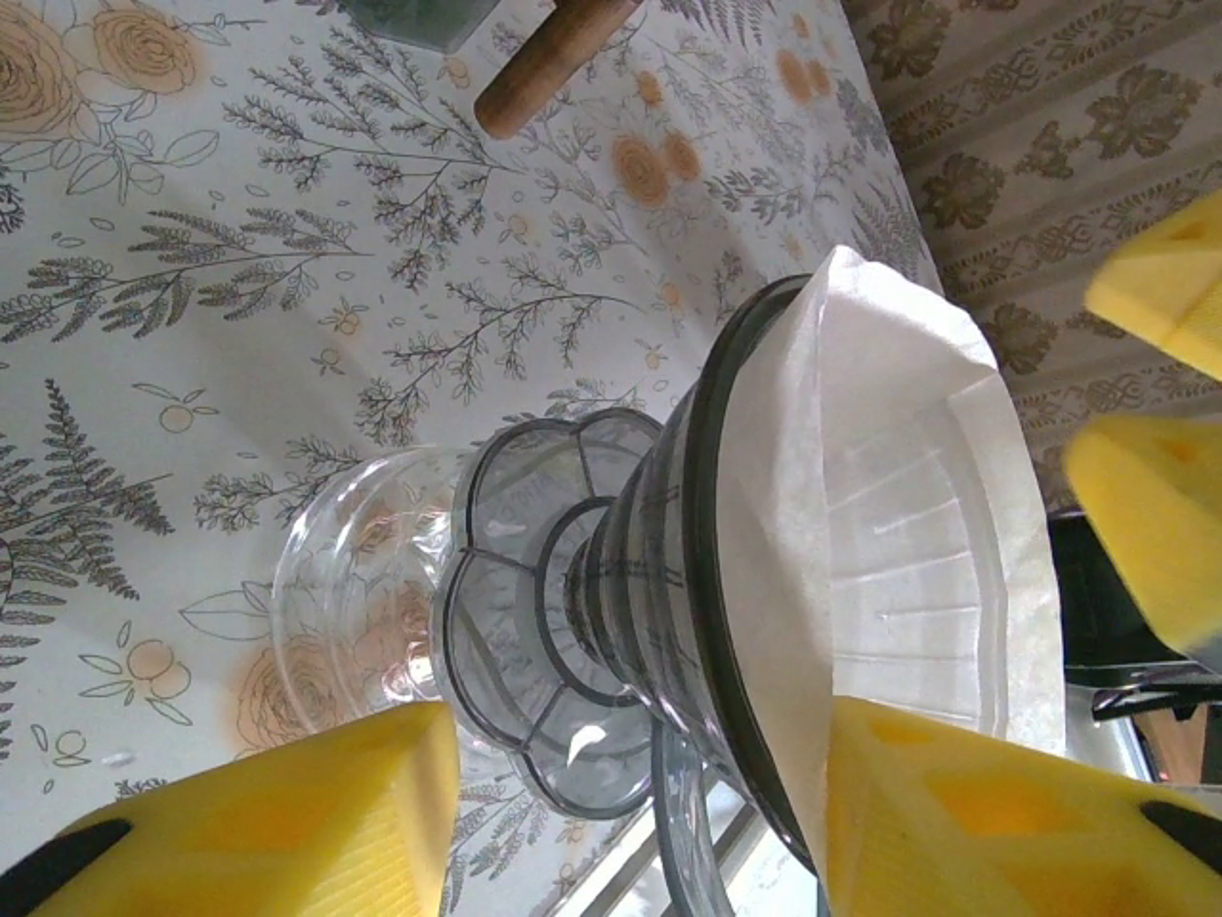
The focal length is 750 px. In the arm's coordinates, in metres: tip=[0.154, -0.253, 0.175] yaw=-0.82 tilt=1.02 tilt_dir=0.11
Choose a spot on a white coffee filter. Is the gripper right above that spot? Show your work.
White coffee filter: pixel (917, 497)
Going straight down, the gripper lands at: (228, 713)
Offset right in the picture ≈ 0.087 m
Offset up in the picture ≈ 0.045 m
Picture right, in the arm's axes = (cos(yaw), sin(yaw)) = (cos(-0.82), sin(-0.82)) = (0.682, -0.731)
Picture up, in the arm's axes = (-sin(yaw), cos(yaw)) = (0.731, 0.682)
Move = offset right × picture right + offset up × picture up = 0.087 × (0.682, -0.731) + 0.045 × (0.731, 0.682) = (0.092, -0.033) m
Target = tip + move = (0.154, -0.253) + (0.092, -0.033) = (0.246, -0.286) m
Distance to move = √(0.092² + (-0.033)²) = 0.098 m
Lined up (within 0.02 m)? 0.098 ≥ 0.02, so no
